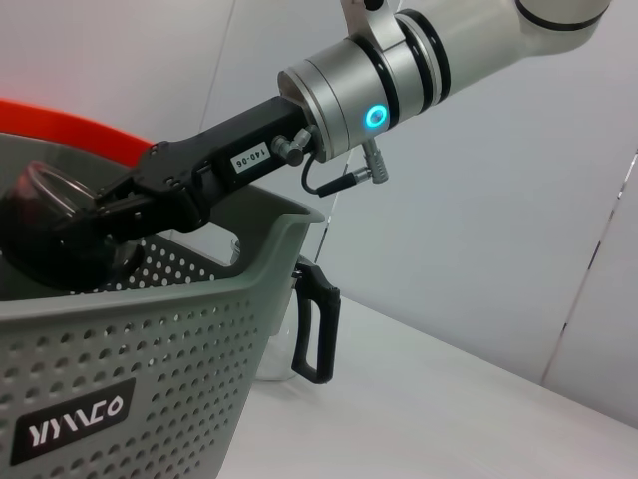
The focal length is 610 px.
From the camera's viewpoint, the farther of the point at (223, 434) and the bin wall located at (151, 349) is the point at (223, 434).
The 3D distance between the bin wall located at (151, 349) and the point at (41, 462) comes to 6.2 centimeters.
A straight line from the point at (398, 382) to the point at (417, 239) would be 30.2 centimeters long.
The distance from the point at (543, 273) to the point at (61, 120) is 66.0 centimeters.
